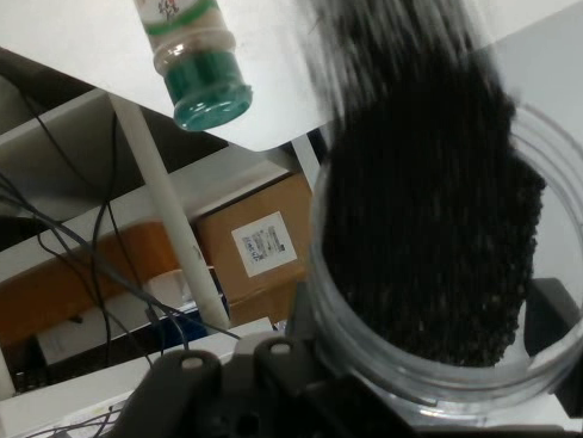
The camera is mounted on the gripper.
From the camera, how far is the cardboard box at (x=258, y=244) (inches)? 52.5in, roughly.
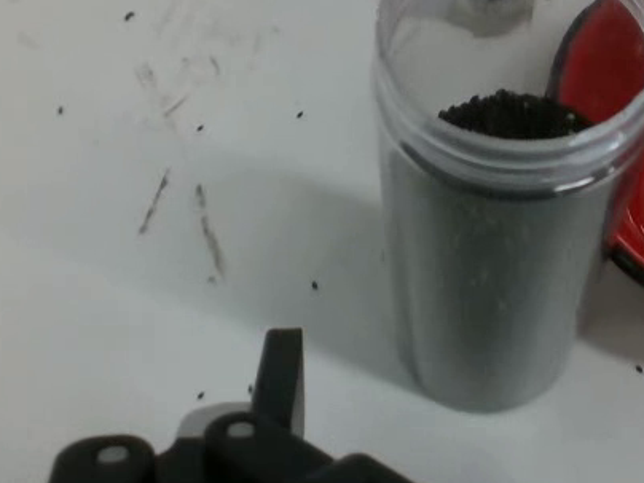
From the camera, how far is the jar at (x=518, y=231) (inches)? 8.7in, roughly.
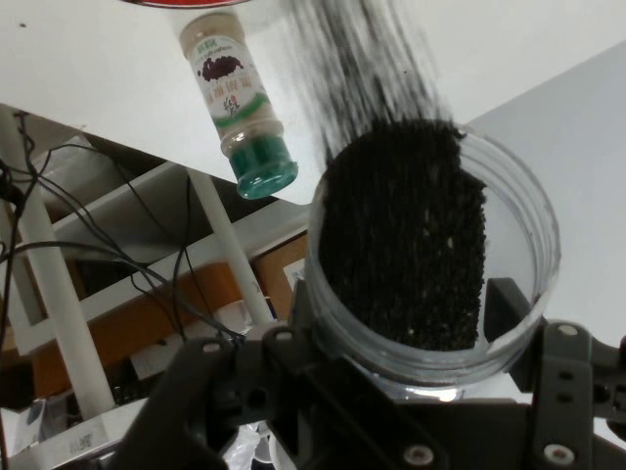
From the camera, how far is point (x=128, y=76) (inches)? 14.3in, roughly.
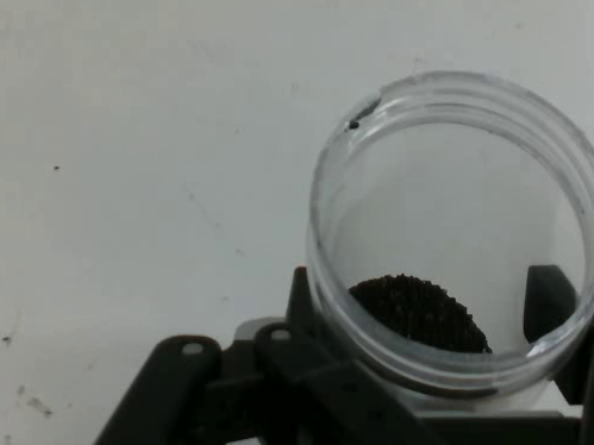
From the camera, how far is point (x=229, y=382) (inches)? 5.4in, roughly.
